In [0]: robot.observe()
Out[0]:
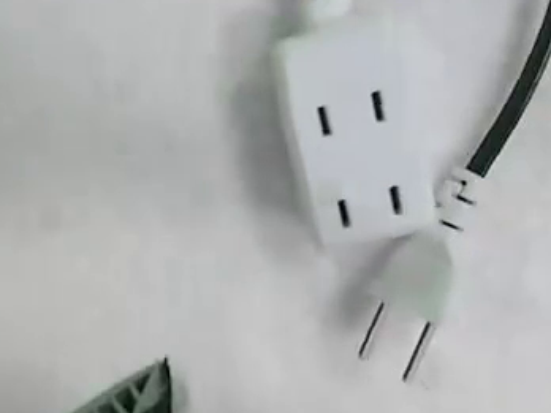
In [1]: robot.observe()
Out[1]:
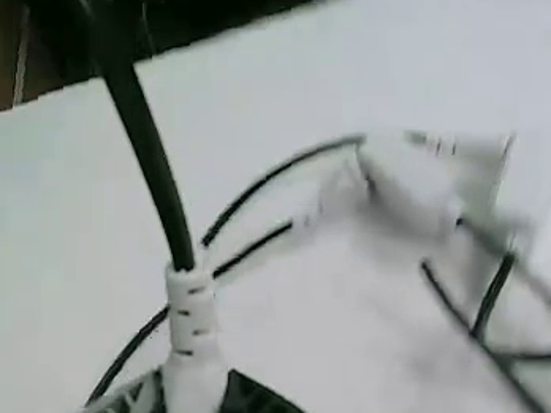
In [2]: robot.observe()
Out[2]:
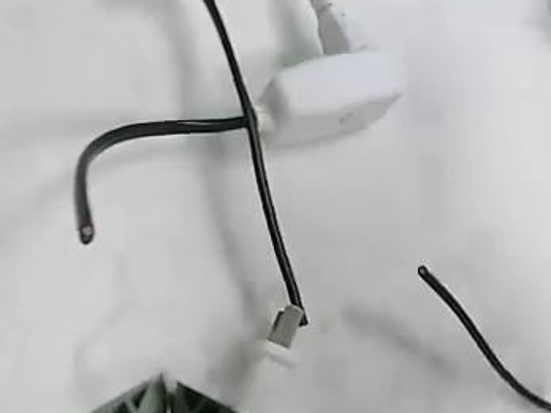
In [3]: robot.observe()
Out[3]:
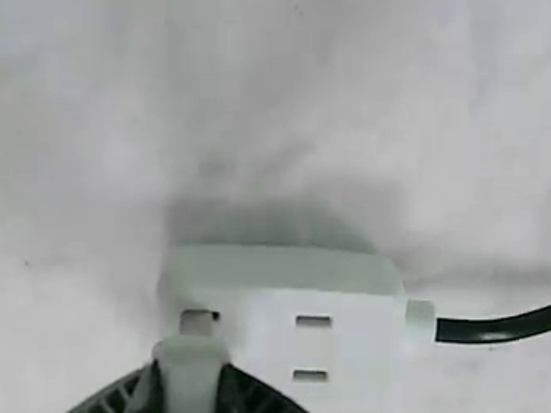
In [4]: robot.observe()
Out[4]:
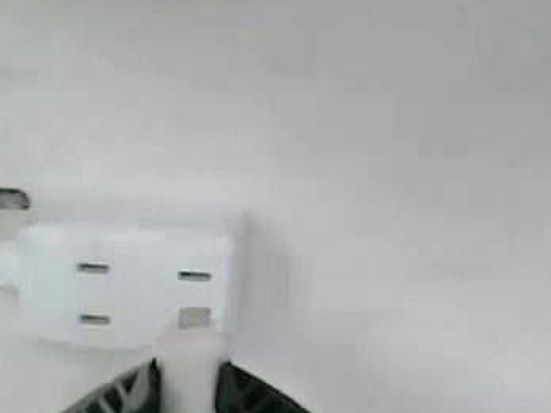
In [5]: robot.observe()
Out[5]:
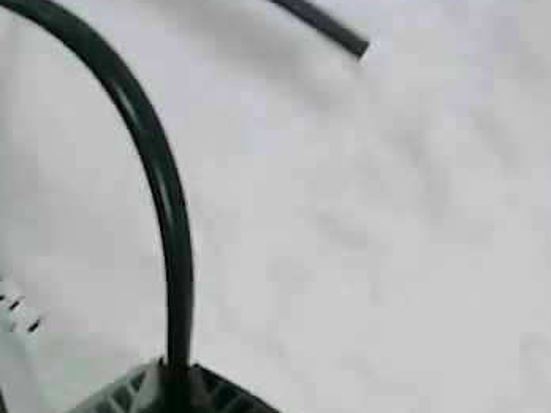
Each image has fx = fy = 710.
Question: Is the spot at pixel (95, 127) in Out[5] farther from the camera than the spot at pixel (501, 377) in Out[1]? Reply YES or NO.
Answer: NO

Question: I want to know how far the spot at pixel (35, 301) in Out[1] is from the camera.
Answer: roughly 13.7 in

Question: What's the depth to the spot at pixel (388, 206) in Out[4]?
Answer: roughly 6.7 in

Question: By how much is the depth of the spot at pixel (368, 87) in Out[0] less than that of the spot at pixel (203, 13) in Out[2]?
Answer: 4.5 in

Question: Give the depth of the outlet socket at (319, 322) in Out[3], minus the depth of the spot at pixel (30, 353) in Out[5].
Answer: -1.2 in

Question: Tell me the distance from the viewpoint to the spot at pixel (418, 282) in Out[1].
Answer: roughly 12.1 in

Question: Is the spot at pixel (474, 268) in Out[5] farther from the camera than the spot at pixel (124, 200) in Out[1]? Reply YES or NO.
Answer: NO

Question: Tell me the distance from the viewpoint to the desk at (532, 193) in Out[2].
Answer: roughly 12.4 in

